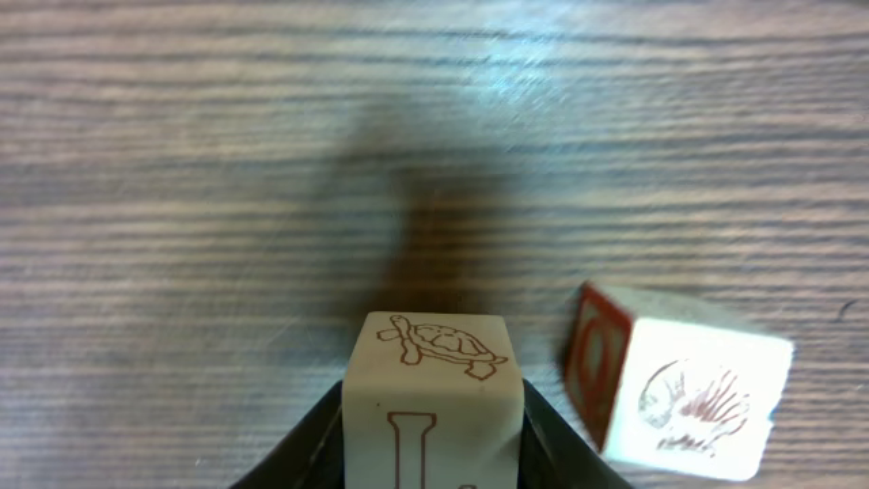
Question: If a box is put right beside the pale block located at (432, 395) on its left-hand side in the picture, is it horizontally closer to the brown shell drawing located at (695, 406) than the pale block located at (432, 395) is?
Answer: No.

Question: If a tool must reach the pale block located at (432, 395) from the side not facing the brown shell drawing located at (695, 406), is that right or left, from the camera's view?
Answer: Left.

